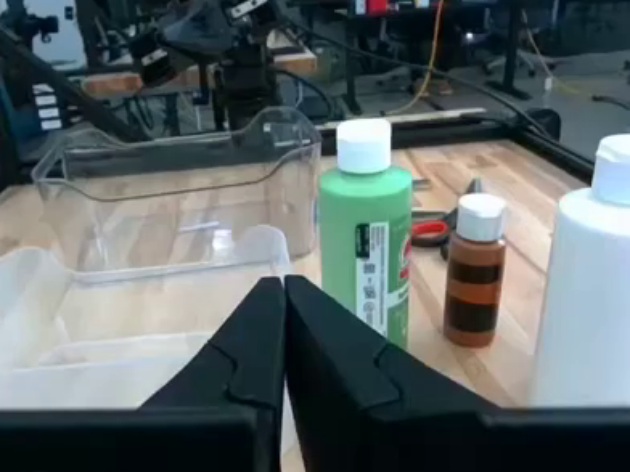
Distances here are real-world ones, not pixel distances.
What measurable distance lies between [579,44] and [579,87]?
55.5 centimetres

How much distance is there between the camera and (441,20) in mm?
4505

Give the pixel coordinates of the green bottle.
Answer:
(364,244)

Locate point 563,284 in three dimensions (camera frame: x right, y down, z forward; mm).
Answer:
(109, 22, 250)

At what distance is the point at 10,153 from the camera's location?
69.3 cm

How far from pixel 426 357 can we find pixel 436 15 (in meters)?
4.46

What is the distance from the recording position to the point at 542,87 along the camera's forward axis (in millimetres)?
4744

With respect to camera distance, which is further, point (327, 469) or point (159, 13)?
point (159, 13)

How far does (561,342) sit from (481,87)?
5.01 meters

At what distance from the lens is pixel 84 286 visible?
44.8cm

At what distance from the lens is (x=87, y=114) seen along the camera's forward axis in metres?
0.69

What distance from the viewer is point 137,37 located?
0.55 metres

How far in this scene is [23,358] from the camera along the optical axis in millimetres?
350

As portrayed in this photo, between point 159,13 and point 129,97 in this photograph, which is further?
point 129,97

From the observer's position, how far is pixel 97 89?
5.359 ft

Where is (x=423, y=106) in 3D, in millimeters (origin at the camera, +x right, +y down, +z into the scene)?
(874, -1070, 4450)

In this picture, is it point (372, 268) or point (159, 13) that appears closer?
point (372, 268)

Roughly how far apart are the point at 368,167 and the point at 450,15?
4846 mm
